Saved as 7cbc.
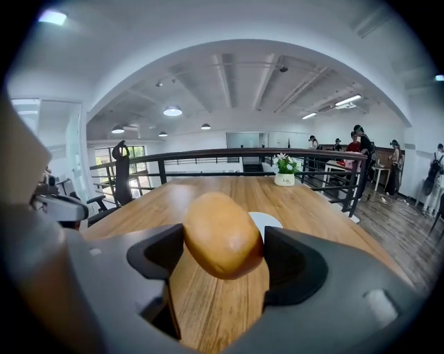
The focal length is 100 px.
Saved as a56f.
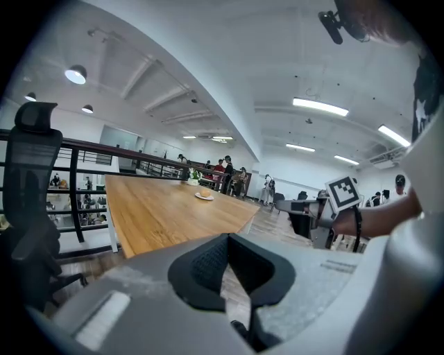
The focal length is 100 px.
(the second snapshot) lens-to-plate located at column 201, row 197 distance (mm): 791
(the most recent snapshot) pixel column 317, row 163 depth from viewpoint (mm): 4276
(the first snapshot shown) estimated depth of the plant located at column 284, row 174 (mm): 577
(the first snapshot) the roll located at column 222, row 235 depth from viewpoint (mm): 71
